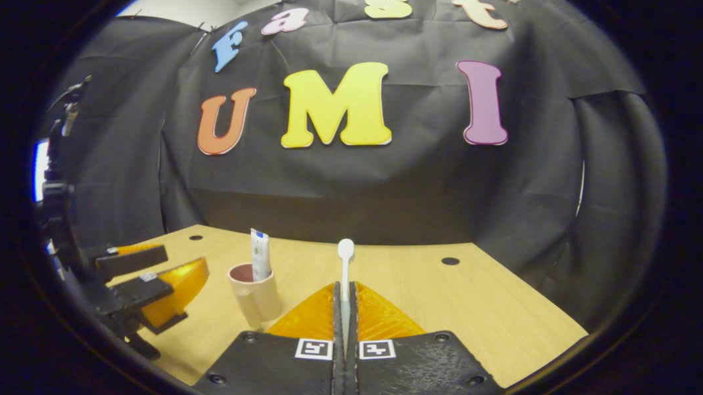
I'd like the distance from the camera to the mug located at (256, 295). In cm, please. Reply in plain English. Approximately 24.6cm.
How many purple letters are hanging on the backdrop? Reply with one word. One
Which one is more in the foreground, the spot at pixel (403, 276) or the spot at pixel (504, 229)? Reply in plain English. Pretty sure it's the spot at pixel (403, 276).
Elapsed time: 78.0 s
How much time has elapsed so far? 78.0 seconds have elapsed.
How much more distant from the viewpoint is the spot at pixel (176, 194) than the spot at pixel (328, 314) (cm)? Reply in plain English. 70.5cm farther.
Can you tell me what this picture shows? A gripper holds a thin stick with a white rounded end over a light wooden table, with a cup holding a white tube nearby, another gripper on the left, and colorful letters on a black backdrop.
Under 140cm from the camera, the spot at pixel (474, 196)? (yes/no) yes
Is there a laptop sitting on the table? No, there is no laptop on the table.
